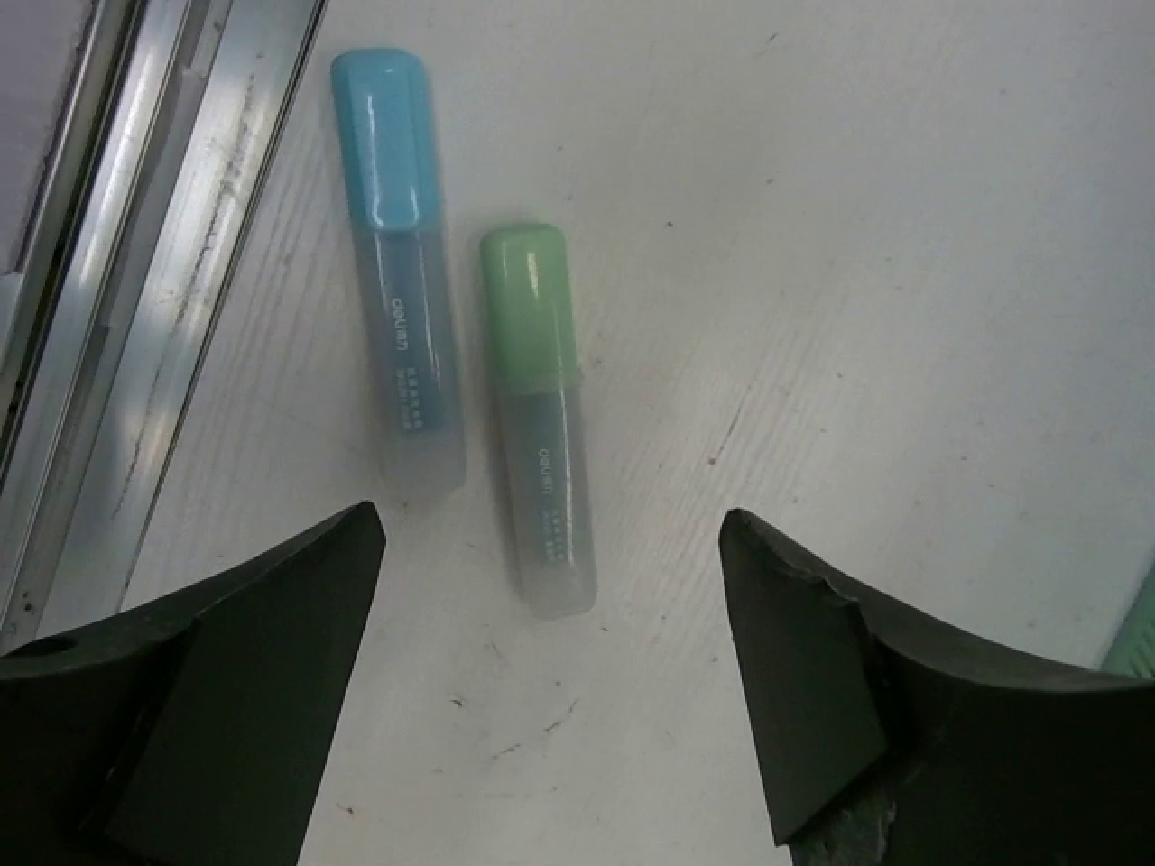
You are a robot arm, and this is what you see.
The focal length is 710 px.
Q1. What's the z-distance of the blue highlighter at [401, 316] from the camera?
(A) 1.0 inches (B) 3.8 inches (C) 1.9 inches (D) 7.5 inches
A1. D

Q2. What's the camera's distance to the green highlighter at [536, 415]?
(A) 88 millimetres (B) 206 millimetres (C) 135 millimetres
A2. B

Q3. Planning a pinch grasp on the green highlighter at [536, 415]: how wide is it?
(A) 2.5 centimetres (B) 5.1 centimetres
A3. A

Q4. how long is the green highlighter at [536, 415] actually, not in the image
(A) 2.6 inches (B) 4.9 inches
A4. B

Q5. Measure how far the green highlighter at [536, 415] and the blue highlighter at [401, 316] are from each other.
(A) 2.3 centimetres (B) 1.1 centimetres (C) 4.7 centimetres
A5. C

